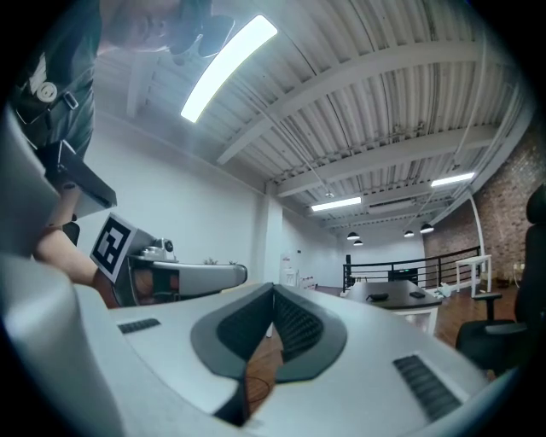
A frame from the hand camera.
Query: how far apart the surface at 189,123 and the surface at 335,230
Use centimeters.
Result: around 693.1 cm
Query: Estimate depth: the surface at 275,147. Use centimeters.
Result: around 228.8 cm
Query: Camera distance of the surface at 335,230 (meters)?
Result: around 6.201 m
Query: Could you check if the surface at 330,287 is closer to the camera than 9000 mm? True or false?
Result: true
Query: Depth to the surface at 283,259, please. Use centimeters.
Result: around 333.8 cm
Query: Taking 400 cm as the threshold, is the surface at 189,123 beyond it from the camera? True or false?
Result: false
